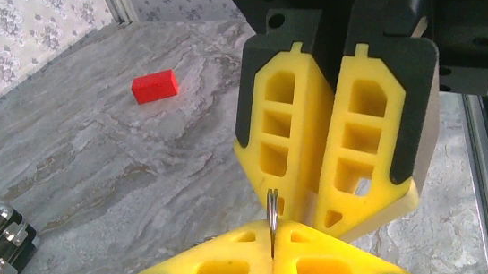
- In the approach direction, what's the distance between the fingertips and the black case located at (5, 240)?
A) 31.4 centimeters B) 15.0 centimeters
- B) 15.0 centimeters
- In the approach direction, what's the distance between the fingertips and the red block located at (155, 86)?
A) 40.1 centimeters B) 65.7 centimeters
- A) 40.1 centimeters
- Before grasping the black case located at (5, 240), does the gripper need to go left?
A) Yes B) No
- A) Yes
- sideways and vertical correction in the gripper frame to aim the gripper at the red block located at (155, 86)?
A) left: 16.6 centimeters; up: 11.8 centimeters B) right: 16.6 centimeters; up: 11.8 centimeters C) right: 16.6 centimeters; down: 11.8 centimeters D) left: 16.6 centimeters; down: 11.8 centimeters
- D) left: 16.6 centimeters; down: 11.8 centimeters
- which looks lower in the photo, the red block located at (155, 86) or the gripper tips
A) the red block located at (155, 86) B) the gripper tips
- B) the gripper tips
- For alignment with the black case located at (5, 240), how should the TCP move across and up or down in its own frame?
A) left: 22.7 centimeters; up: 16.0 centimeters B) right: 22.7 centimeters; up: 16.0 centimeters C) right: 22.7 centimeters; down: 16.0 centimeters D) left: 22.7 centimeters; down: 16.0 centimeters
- D) left: 22.7 centimeters; down: 16.0 centimeters
